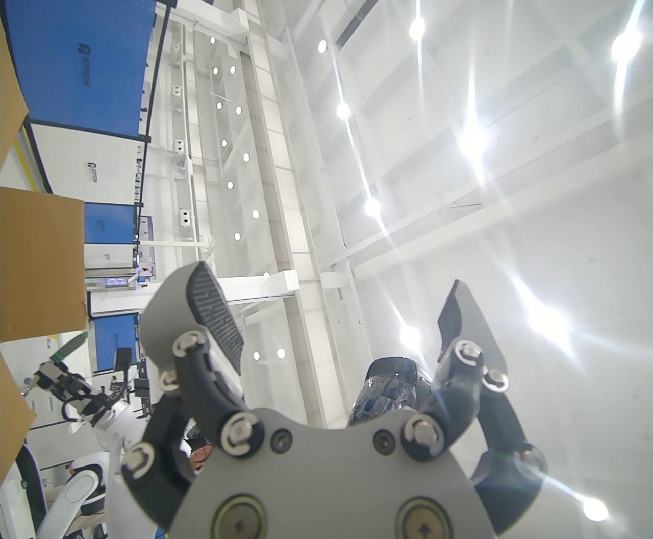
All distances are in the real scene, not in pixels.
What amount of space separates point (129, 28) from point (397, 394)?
2.819 metres

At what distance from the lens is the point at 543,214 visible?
3.283 metres

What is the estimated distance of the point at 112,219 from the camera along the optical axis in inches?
138.92

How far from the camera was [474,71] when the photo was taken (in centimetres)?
353.1

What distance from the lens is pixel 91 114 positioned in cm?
207.9

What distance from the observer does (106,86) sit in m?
1.900

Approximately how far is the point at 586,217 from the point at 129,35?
16.813 feet

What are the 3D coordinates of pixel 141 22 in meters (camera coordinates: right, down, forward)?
(-1.404, -1.796, 1.566)

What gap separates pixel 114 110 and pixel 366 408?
3.214 metres

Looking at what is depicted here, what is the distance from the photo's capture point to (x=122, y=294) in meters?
5.323

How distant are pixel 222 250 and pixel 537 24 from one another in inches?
309.30

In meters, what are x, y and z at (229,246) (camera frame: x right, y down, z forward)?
(-3.014, -0.659, 7.014)

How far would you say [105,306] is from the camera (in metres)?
5.163

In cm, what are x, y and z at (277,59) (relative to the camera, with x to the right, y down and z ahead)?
(-150.8, -556.8, 622.3)

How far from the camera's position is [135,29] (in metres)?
1.593

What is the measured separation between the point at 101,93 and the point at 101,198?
5.574 ft

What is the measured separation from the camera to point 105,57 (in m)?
1.701
